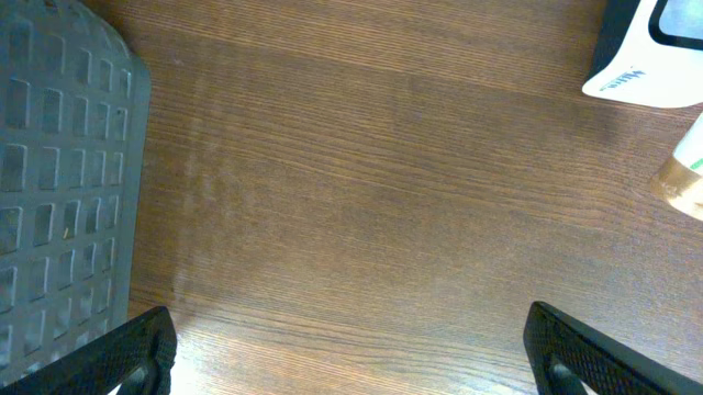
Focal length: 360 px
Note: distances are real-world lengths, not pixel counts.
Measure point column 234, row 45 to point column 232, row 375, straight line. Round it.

Somewhere around 32 centimeters.

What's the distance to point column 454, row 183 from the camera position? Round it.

About 32 centimeters from the camera.

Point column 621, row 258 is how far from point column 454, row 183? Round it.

It comes to 16 centimeters.

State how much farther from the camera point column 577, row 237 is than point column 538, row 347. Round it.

Roughly 23 centimeters farther from the camera.

